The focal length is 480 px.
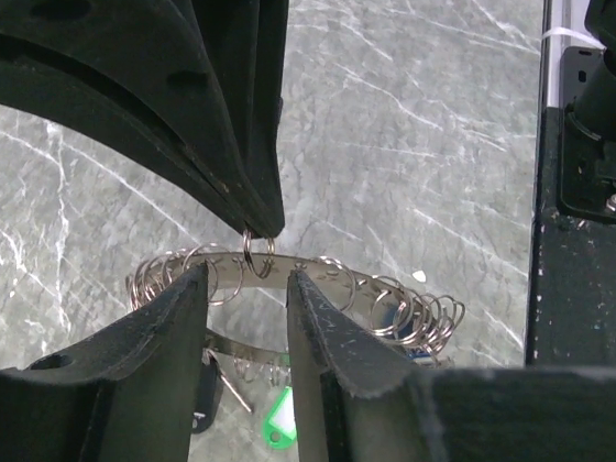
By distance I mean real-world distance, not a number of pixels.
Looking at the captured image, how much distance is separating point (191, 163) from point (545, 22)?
536 millimetres

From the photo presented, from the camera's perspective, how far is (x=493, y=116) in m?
0.438

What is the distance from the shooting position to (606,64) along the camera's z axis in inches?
14.47

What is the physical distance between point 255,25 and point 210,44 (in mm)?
13

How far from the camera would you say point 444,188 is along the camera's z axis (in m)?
0.393

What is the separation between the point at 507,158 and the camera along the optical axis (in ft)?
1.345

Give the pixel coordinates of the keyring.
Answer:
[351, 281]

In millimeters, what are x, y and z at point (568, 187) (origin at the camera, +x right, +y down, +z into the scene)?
(198, -33, 380)

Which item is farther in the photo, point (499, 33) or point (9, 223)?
point (499, 33)

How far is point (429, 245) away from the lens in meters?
0.364

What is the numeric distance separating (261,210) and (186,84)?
0.057 meters

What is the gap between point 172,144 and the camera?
0.111 metres

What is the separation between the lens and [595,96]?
38.3cm

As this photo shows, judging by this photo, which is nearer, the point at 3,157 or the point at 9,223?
the point at 9,223

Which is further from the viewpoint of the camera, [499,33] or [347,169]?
[499,33]

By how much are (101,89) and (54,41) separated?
0.021 metres

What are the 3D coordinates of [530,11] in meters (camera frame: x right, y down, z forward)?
(0.237, -0.235, 0.522)

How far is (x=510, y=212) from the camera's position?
0.380m
